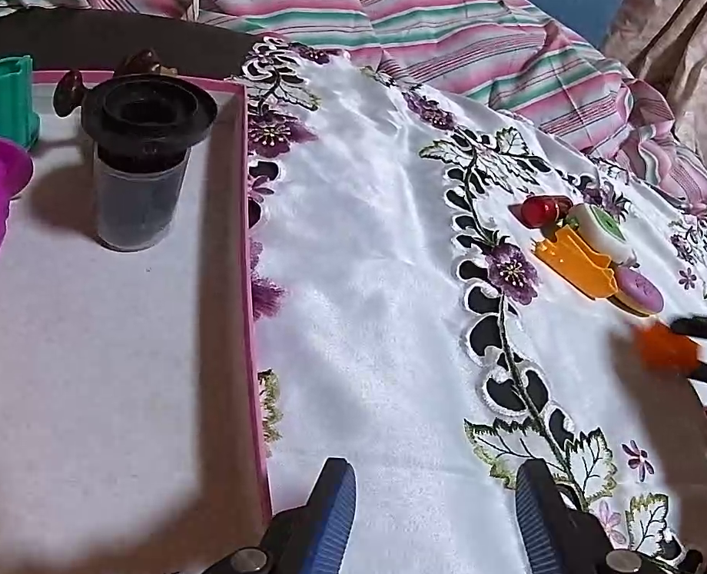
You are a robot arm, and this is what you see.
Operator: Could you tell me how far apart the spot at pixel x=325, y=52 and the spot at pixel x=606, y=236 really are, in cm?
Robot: 32.2
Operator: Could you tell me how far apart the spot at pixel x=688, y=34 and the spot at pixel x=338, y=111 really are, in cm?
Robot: 135.2
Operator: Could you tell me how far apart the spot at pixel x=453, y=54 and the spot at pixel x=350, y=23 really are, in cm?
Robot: 17.3
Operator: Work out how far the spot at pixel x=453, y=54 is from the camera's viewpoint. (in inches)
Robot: 26.4
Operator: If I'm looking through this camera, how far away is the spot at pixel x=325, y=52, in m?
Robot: 0.441
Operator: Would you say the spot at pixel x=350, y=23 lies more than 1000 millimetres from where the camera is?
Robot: no
